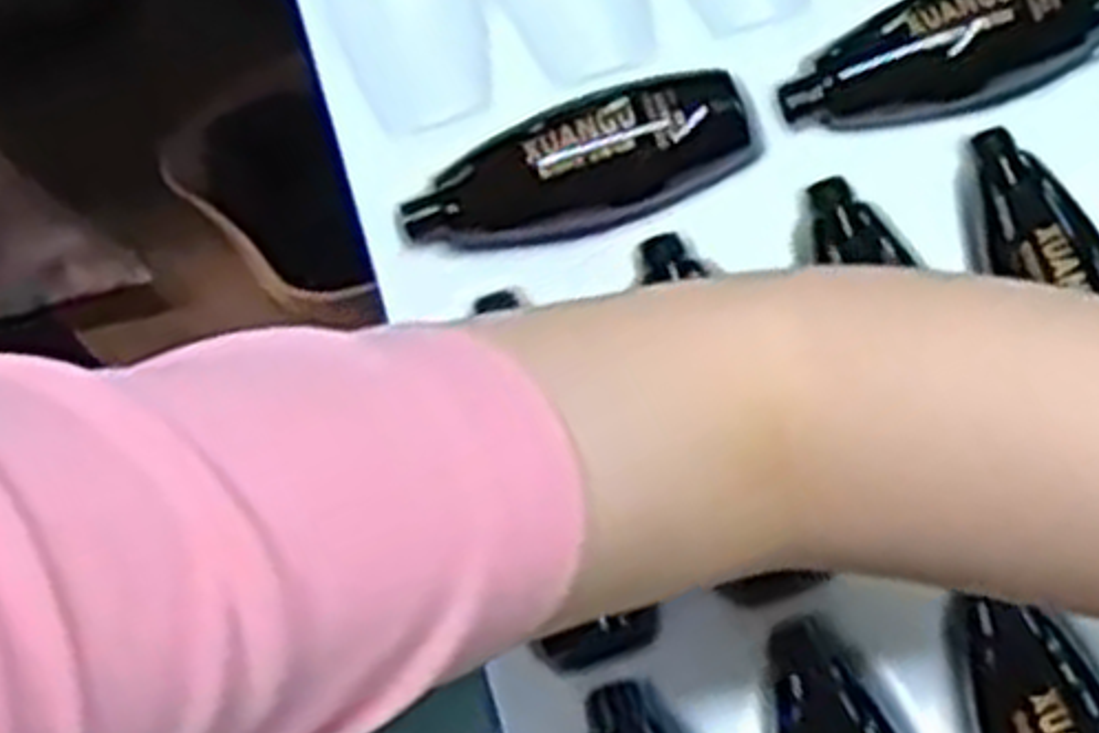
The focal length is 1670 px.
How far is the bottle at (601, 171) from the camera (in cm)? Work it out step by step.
Opposite edges: (399, 230), (752, 113)
Actual size ≈ 10.8 cm
Size in pixels = sqrt((752 - 399)^2 + (230 - 113)^2) = 372 px
Depth = focal length * actual size / size in pixels = 1670 * 10.8 / 372 = 48.5 cm
